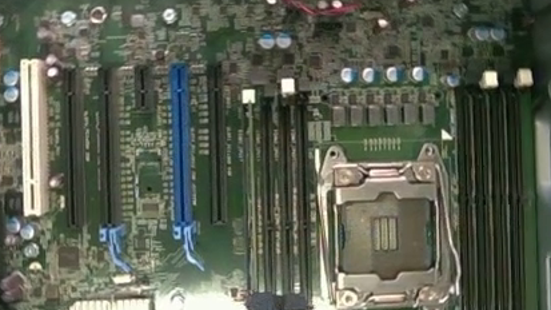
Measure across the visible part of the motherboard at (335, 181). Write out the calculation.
Actual size ≈ 31.2 cm
Edge pixels: (0, 199), (532, 172)
Size in pixels = √((532 - 0)² + (199 - 172)²) = 533 px
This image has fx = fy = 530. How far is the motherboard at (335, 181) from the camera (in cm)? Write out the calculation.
Distance = focal length · actual size / size in pixels = 530 · 31.2 / 533 = 31.0 cm
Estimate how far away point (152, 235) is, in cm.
30.5
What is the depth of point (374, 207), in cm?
30.6
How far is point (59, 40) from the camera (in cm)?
30.6
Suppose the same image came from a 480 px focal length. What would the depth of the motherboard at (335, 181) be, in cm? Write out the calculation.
Distance = focal length · actual size / size in pixels = 480 · 31.2 / 533 = 28.1 cm
